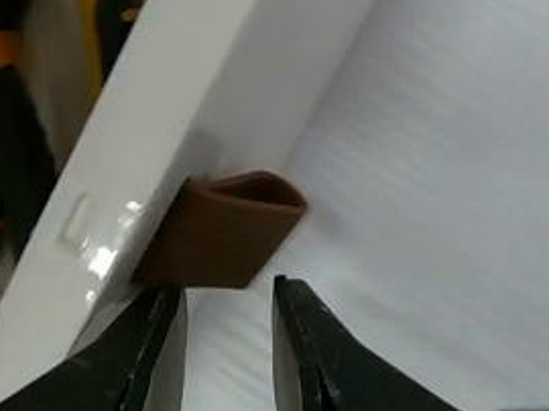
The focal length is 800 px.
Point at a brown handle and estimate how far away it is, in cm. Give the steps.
Pixel: (228, 222)
Opposite edges: (194, 287), (260, 170)
Size in pixels = sqrt((260 - 194)**2 + (287 - 170)**2) = 134 px
Actual size ~ 2.3 cm
Distance = focal length * actual size / size in pixels = 800 * 2.3 / 134 = 13.7 cm
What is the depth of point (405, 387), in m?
0.091
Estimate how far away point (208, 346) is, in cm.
19.5
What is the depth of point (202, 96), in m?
0.114
